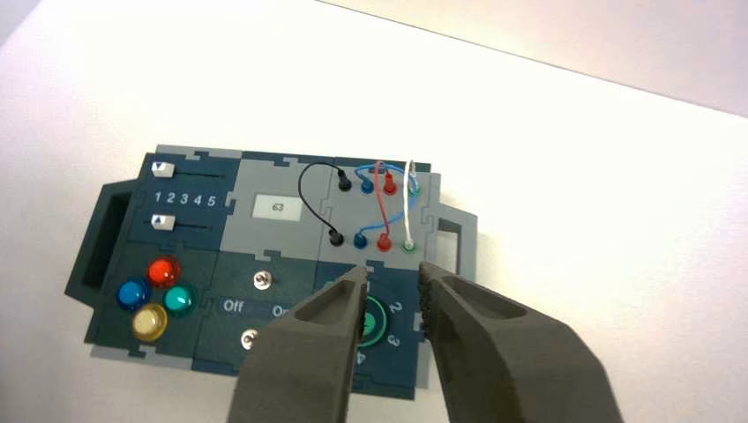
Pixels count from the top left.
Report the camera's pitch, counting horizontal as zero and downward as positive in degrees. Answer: 71
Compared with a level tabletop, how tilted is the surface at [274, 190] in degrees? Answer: 1
